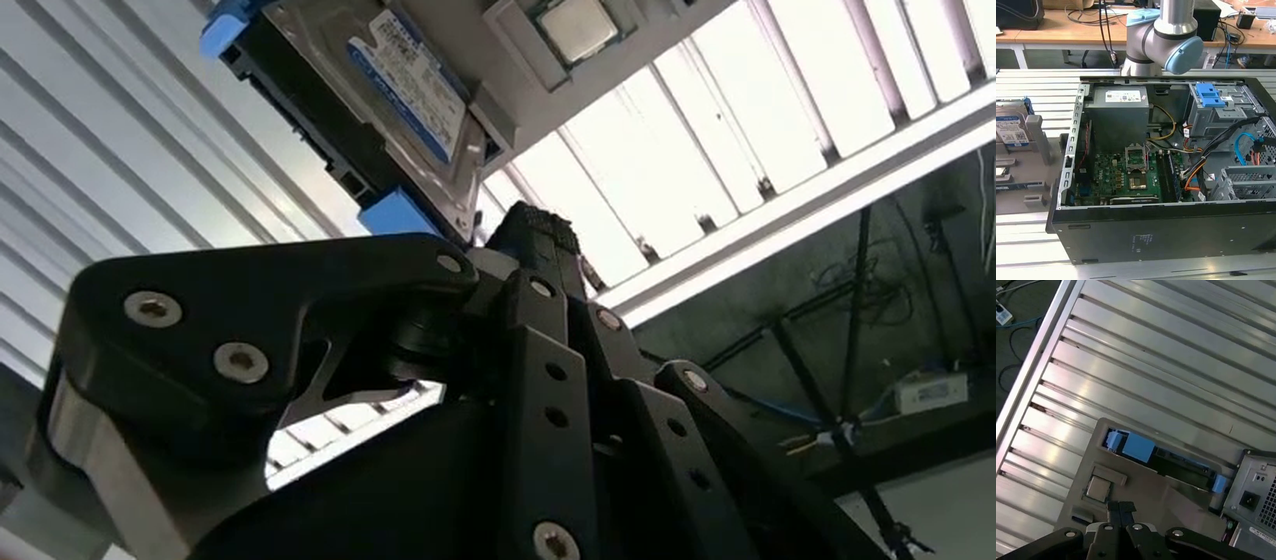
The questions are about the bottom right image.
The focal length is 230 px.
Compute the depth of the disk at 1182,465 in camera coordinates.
22.4 cm.

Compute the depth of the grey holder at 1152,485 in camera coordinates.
36.8 cm.

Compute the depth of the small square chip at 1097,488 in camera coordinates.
35.7 cm.

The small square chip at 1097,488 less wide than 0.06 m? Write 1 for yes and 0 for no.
1

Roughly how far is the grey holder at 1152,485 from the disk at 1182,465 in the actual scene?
About 15.6 cm.

